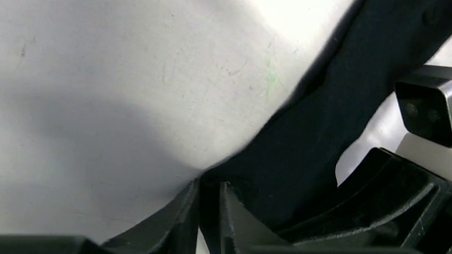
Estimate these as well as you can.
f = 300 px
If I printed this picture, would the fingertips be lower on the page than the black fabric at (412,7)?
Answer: Yes.
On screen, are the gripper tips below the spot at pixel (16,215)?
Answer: No.
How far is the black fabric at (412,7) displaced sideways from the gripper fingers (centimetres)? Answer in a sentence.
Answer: With respect to the gripper tips, the lateral displacement of the black fabric at (412,7) is 12.3 cm to the right.
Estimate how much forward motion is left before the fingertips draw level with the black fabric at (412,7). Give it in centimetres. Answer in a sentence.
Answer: Along where the gripper points, the separation between its tips and the black fabric at (412,7) is 10.7 cm.
